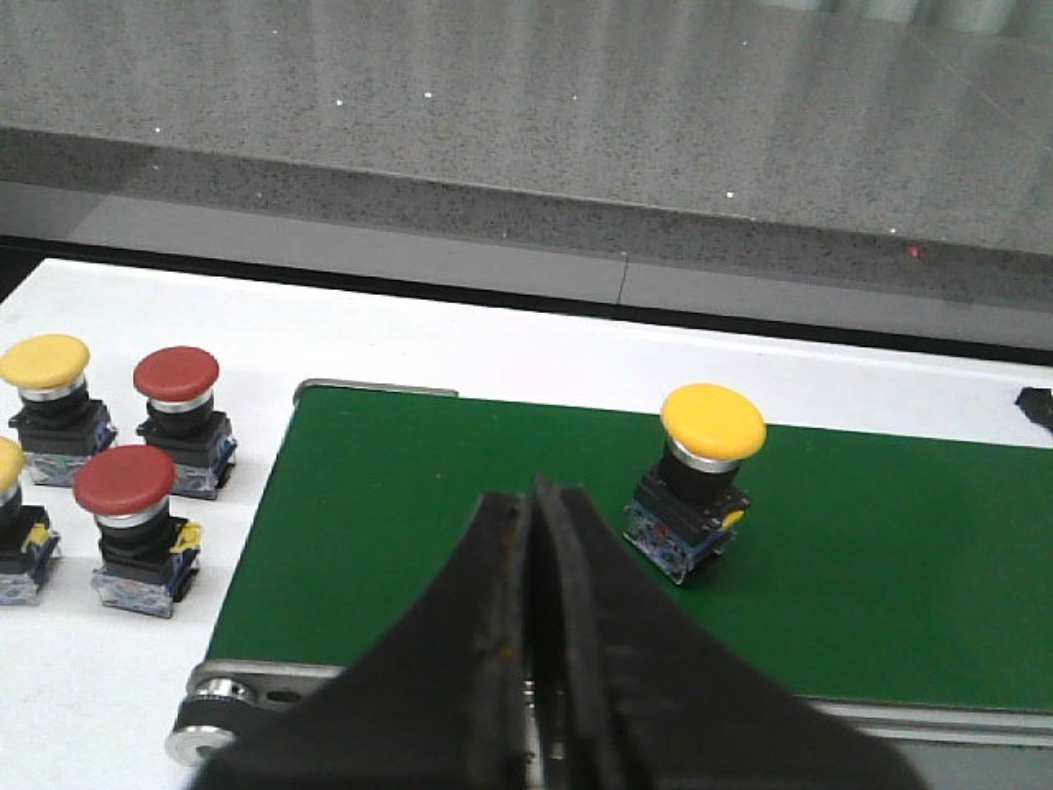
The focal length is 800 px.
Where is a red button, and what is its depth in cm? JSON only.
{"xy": [122, 481], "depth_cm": 32.8}
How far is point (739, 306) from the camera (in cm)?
59.4
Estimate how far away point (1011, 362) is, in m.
0.608
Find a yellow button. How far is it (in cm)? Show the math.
Position in the image: (708, 418)
Edges: (663, 422), (764, 422)
Span in the image = 764 - 663 = 101 px
Real span ~ 3.8 cm
Distance = focal length * real span / span in the image = 800 * 3.8 / 101 = 30.1 cm
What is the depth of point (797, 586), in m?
0.328
